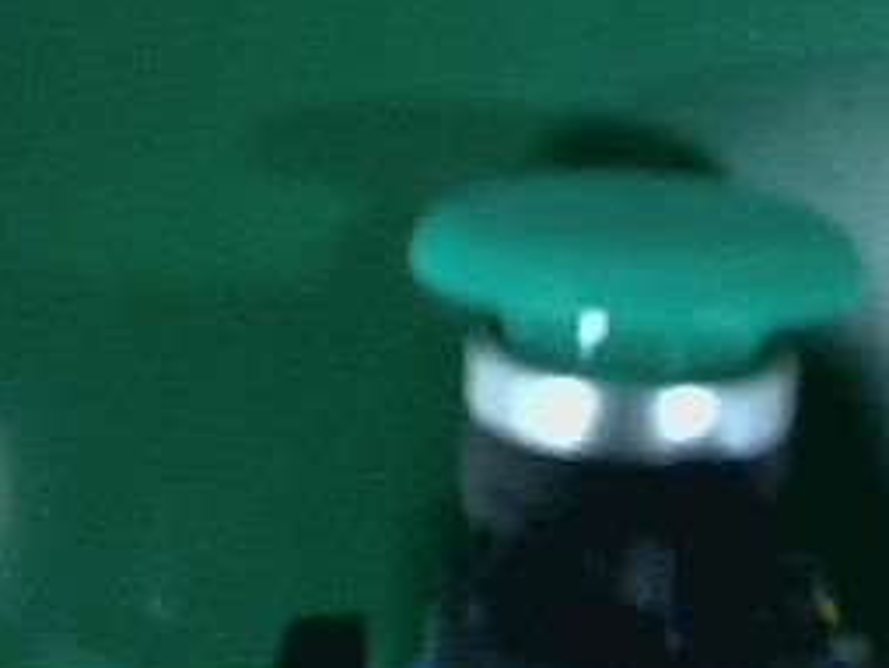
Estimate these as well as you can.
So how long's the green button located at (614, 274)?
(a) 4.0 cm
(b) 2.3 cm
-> (a) 4.0 cm
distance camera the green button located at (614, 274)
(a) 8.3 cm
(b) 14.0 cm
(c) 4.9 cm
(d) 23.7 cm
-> (b) 14.0 cm
